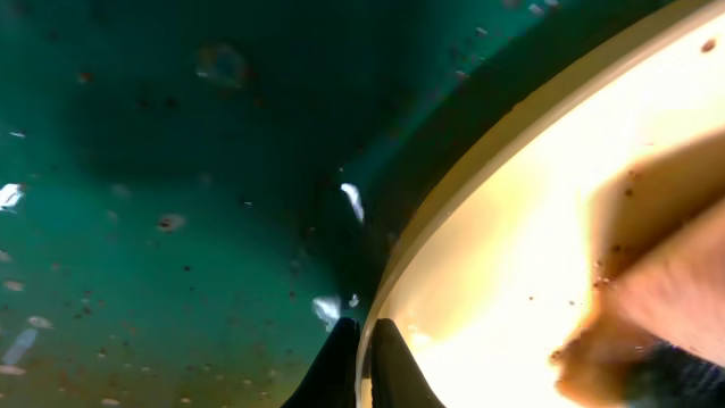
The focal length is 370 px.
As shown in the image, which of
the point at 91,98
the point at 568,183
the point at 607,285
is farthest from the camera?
the point at 607,285

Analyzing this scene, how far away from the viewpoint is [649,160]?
0.085 meters

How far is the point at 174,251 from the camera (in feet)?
0.278

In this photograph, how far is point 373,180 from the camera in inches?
3.09

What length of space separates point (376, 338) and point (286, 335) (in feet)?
0.121

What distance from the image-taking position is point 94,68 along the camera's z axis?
6.0cm

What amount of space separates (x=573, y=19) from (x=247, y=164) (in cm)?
6.8

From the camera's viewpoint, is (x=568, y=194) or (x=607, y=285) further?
(x=607, y=285)

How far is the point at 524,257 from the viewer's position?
0.098 m

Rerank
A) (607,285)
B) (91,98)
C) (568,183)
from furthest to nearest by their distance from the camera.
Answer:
(607,285), (568,183), (91,98)

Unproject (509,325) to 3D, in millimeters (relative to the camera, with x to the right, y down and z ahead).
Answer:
(45, 37, 113)

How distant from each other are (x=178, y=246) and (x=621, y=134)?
0.335 ft

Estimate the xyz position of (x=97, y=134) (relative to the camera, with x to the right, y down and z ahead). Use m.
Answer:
(-0.048, -0.013, 0.067)

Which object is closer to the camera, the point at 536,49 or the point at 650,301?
the point at 536,49

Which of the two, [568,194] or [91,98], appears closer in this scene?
[91,98]

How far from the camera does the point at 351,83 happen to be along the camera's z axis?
0.065 metres

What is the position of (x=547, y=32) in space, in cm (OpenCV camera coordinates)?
(3.5, -3.3, 6.9)

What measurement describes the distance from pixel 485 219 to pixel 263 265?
0.180 feet

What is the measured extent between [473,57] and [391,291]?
0.192ft

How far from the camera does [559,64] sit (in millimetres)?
73

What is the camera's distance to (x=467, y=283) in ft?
0.329

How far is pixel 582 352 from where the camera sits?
125 millimetres
